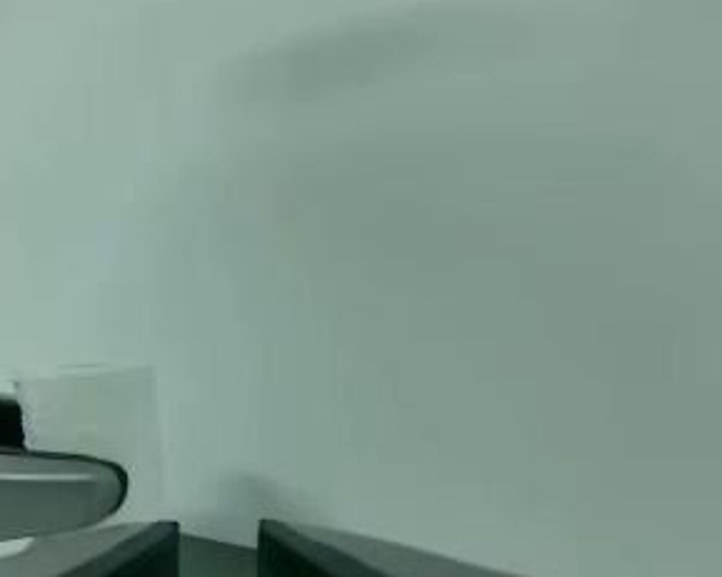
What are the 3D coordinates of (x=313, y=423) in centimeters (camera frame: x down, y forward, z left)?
(8.2, 22.3, 2.6)

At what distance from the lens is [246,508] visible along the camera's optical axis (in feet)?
0.70

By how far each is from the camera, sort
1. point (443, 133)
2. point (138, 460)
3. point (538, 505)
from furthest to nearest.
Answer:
point (443, 133) → point (538, 505) → point (138, 460)

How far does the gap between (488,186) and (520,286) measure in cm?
6.3

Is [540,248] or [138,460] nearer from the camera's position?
[138,460]

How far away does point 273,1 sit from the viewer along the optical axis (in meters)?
0.30

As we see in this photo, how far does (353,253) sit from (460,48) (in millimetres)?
171

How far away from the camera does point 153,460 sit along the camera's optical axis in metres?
0.13

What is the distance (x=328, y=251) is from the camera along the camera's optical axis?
0.24 meters

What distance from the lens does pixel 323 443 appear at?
0.720ft

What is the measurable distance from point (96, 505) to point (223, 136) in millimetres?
269

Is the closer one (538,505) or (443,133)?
(538,505)

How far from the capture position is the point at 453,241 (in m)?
0.24

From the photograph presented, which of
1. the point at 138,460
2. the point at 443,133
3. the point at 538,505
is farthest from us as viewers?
the point at 443,133

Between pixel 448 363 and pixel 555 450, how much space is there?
0.08 metres

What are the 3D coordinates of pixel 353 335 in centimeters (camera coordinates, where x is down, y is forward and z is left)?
(2.8, 23.2, 0.4)

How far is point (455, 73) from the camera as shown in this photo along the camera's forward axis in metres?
0.26

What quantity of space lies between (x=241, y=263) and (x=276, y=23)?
21.6 centimetres

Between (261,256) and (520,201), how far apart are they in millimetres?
166

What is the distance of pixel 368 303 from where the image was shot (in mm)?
235

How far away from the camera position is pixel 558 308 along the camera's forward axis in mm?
223

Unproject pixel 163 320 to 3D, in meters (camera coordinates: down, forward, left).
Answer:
(0.022, 0.250, 0.143)
